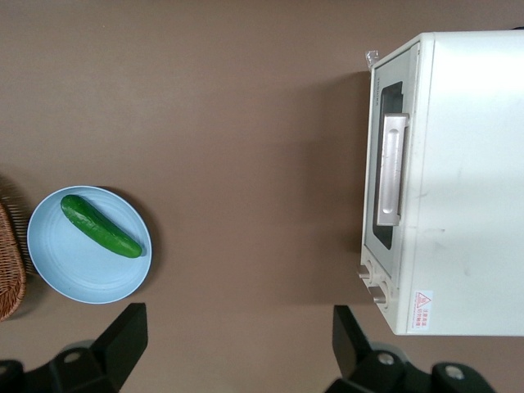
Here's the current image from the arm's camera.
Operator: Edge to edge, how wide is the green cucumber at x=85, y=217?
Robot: 1.7 inches.
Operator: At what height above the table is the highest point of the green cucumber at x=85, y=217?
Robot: 1.7 inches.
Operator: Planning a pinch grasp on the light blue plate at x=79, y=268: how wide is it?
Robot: 8.9 inches.
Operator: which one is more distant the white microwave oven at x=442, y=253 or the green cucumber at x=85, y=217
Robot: The green cucumber.
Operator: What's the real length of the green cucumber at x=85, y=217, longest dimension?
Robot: 6.3 inches.
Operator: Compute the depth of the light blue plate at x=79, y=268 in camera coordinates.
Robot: 23.5 inches.
